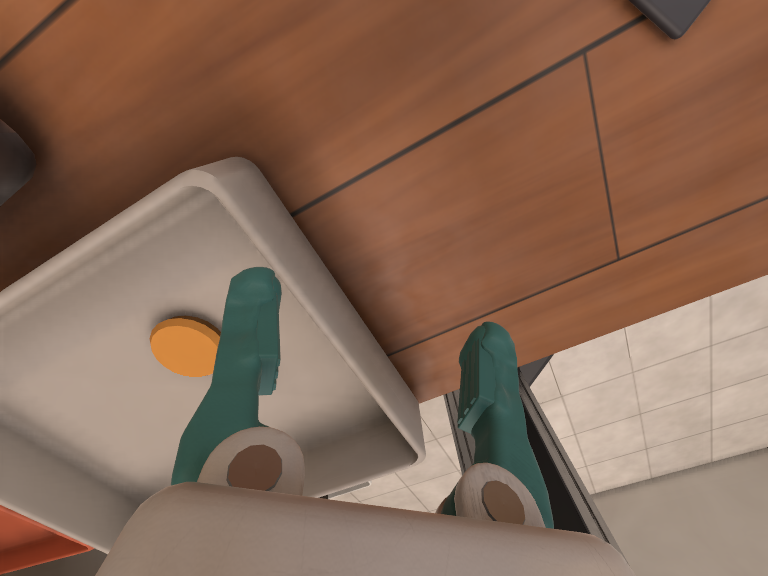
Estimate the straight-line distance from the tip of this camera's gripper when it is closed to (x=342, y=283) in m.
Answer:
0.09

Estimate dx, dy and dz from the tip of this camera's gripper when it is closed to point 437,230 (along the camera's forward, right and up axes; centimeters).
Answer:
(6.4, 3.5, 4.6)

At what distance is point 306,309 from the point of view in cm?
15.2

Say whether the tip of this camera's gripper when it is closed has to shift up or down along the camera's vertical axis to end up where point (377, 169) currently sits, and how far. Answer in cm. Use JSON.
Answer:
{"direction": "up", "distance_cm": 7.6}

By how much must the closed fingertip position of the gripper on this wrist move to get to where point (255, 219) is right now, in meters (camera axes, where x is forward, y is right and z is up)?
(0.013, -0.053, 0.041)

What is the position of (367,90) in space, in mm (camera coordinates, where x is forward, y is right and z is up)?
(151, -8, 95)

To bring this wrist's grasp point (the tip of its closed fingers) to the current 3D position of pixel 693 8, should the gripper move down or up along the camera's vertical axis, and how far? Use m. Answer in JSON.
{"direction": "up", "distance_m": 0.131}

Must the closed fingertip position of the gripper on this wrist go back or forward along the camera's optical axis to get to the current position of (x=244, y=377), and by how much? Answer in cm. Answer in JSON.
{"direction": "back", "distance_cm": 4.8}

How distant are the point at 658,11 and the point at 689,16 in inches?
0.56

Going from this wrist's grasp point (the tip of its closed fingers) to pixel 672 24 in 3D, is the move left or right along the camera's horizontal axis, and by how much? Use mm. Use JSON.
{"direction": "right", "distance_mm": 129}

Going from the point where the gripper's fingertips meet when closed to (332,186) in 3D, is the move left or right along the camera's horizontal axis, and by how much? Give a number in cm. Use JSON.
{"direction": "left", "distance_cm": 2.6}

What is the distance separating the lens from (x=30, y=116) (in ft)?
0.50

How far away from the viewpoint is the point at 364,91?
0.496 ft

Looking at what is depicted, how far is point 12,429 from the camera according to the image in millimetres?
248

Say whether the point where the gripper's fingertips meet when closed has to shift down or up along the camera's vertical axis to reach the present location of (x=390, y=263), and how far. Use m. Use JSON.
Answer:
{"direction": "up", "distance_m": 0.027}

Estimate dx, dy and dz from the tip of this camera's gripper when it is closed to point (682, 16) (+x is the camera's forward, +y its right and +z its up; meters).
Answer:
(0.013, 0.132, 0.129)

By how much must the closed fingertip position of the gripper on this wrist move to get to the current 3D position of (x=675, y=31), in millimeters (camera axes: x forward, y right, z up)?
(16, 132, 125)

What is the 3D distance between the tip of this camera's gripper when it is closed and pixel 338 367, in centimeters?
12.1
